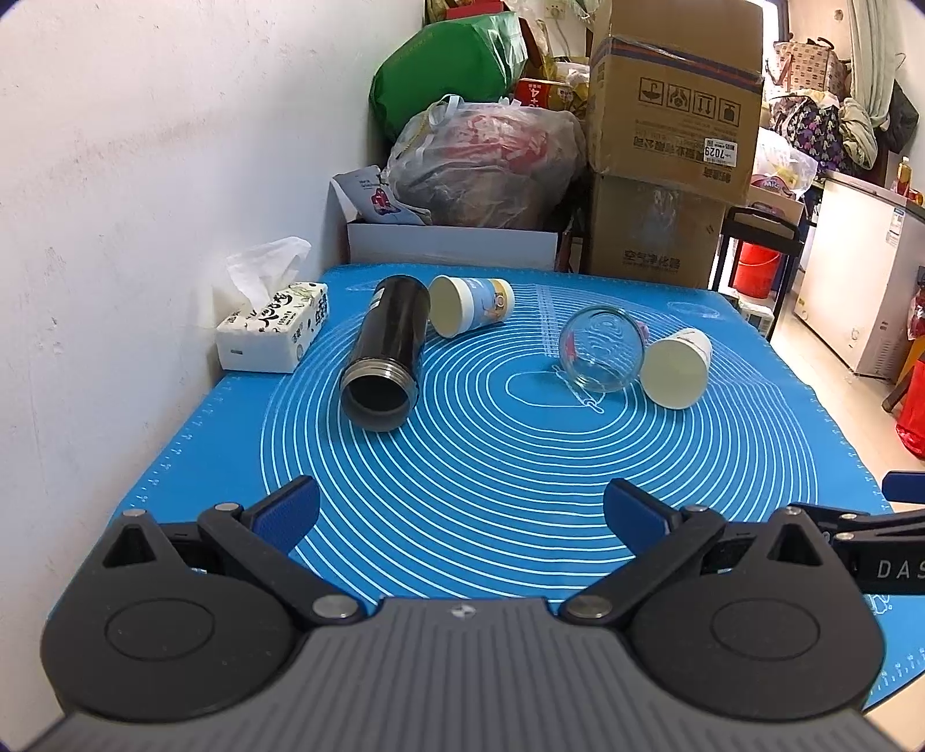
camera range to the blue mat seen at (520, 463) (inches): 12.7
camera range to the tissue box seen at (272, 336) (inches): 15.4
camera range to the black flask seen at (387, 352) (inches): 13.4
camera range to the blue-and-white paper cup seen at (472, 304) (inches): 18.1
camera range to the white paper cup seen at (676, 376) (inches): 14.4
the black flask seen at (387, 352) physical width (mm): 56
